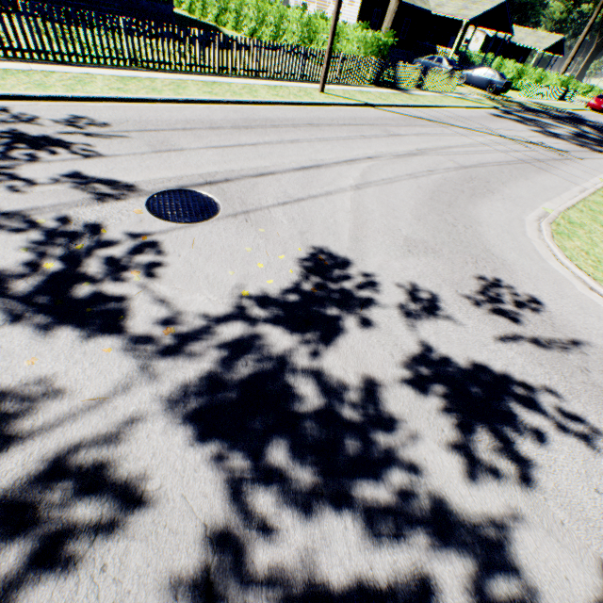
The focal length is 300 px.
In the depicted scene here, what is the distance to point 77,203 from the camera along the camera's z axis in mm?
4449

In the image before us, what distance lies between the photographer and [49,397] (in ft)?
8.20

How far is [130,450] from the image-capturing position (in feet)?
7.66

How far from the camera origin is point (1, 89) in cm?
671

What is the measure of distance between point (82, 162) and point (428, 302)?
20.6 feet

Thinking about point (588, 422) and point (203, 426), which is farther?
point (588, 422)

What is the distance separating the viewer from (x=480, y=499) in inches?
101

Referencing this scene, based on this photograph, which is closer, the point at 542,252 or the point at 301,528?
the point at 301,528

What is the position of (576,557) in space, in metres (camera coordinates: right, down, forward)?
(2.19, 2.04, 2.40)

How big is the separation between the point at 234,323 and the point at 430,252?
12.3 ft

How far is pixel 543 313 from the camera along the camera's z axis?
4672 mm

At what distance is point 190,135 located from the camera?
23.5 ft

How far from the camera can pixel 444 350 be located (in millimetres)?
3713

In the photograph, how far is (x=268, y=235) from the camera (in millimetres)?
4789

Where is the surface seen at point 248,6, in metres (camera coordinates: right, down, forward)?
(-3.90, -21.61, 22.06)

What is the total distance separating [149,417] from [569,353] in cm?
519

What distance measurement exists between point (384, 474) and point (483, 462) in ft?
3.34

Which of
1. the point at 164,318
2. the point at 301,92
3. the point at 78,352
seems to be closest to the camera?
the point at 78,352

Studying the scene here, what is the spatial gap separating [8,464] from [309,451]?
7.19 feet

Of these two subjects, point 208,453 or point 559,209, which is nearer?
point 208,453

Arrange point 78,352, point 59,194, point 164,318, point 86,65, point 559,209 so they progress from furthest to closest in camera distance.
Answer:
1. point 86,65
2. point 559,209
3. point 59,194
4. point 164,318
5. point 78,352

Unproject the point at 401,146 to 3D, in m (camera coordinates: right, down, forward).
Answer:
(3.27, -5.06, 9.84)

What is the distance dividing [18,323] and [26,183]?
296 centimetres
